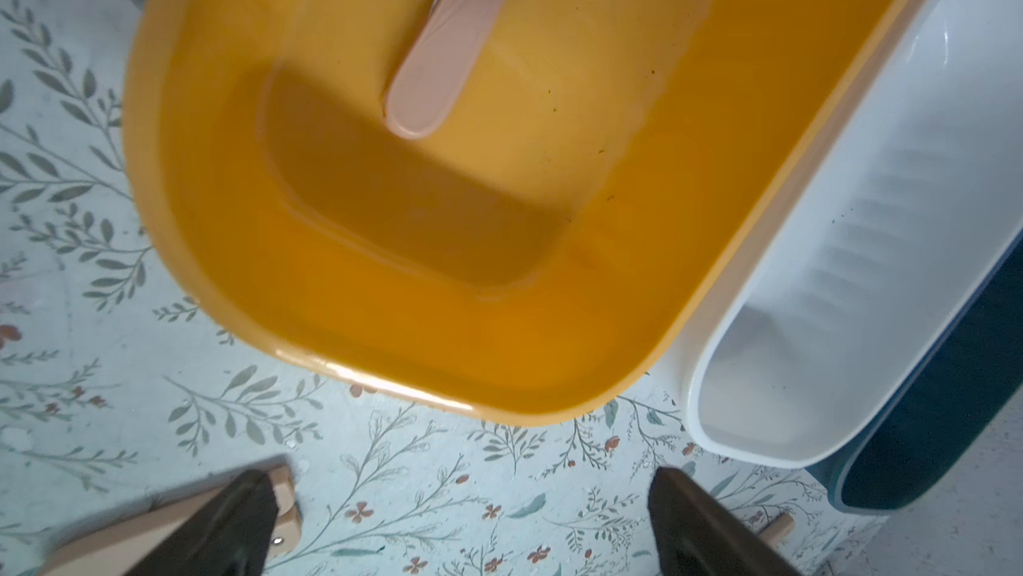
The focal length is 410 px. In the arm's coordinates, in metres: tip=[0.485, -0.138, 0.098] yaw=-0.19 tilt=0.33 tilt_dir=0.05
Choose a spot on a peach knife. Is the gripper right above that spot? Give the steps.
Peach knife: at (459, 26)
Spot straight below the gripper: (443, 410)
Gap right in the image ~ 0.023 m
Gap up in the image ~ 0.098 m
Image right, in the arm's axes = (cos(yaw), sin(yaw)) = (cos(-0.19), sin(-0.19)) = (0.982, -0.189)
Image up, in the arm's axes = (-sin(yaw), cos(yaw)) = (0.189, 0.982)
Move = gap right * image right + gap up * image up = 0.023 * (0.982, -0.189) + 0.098 * (0.189, 0.982) = (0.041, 0.092) m
Target = tip + move = (0.485, -0.138) + (0.041, 0.092) = (0.526, -0.046) m
Length of the move = sqrt(0.041**2 + 0.092**2) = 0.101 m
Lined up (within 0.02 m)? 0.101 >= 0.02, so no
